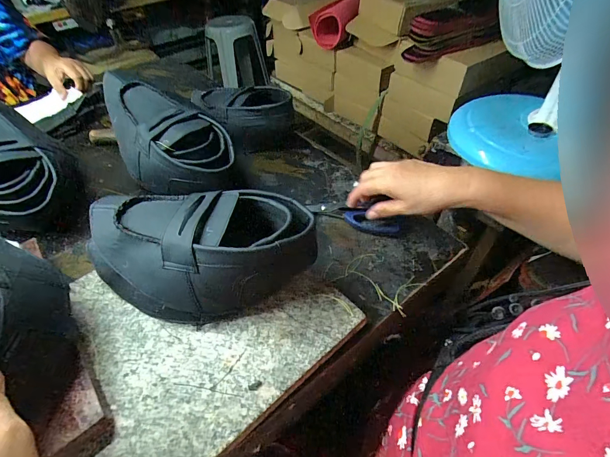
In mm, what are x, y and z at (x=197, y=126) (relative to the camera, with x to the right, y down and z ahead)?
(-163, -155, 480)

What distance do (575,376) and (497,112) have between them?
67.0 cm

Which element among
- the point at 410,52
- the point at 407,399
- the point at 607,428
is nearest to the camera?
the point at 607,428

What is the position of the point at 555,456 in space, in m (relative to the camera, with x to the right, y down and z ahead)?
(0.132, 0.121, 0.183)

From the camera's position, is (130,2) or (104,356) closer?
(104,356)

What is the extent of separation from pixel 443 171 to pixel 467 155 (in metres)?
0.35

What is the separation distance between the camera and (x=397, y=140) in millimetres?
1035

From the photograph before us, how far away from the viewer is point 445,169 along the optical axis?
38.3cm

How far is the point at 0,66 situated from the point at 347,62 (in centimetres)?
98.6

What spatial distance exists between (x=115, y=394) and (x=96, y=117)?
662 mm

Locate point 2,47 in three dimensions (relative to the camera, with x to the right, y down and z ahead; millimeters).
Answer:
(-826, -494, 830)

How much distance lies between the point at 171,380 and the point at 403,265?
287 mm

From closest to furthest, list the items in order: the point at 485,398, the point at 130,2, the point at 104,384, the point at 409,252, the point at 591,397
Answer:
1. the point at 591,397
2. the point at 485,398
3. the point at 104,384
4. the point at 409,252
5. the point at 130,2

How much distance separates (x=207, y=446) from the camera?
0.900 feet

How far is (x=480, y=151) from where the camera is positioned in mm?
665

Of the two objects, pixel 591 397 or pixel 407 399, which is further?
pixel 407 399

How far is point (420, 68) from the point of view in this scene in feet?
2.57

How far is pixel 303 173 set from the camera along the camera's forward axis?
0.55 m

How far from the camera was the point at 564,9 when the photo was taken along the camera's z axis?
40.4 cm

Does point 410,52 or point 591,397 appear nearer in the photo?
point 591,397

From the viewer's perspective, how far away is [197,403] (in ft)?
0.97

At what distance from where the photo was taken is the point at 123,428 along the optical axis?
0.28 meters

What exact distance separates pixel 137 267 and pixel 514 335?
0.36m
